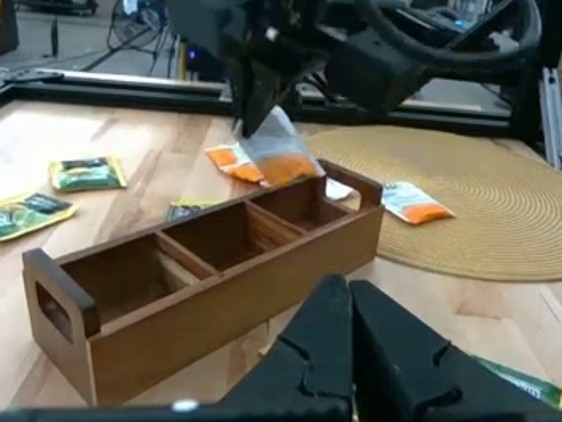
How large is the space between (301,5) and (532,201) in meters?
0.38

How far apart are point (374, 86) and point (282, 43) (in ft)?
0.21

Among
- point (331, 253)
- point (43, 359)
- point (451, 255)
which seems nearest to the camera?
point (43, 359)

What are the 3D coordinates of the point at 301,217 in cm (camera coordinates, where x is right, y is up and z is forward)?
(1.8, -0.5, 43.2)

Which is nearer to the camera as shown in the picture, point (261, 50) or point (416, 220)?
point (261, 50)

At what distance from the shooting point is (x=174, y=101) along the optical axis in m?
0.73

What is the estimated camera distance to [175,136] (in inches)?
25.19

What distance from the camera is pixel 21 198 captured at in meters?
0.46

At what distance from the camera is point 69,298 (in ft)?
0.81

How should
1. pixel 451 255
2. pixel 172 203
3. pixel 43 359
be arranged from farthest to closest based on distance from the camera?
1. pixel 172 203
2. pixel 451 255
3. pixel 43 359

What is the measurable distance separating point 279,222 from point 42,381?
0.17 m

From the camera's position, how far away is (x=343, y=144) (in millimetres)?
661

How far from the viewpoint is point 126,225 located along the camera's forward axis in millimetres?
439

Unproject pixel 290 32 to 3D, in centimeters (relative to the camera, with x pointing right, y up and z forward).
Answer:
(0.6, 10.4, 30.0)

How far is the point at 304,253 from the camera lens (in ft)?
1.13

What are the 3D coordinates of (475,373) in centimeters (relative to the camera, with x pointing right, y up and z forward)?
(2.5, -2.1, 6.5)

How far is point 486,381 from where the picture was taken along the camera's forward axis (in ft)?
0.21

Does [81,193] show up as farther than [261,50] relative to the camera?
Yes

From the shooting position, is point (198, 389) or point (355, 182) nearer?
point (198, 389)

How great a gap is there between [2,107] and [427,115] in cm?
58.9

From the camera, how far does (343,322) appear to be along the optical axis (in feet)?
0.27

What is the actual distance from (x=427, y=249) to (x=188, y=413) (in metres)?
0.42

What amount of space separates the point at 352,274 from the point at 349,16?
18.7cm
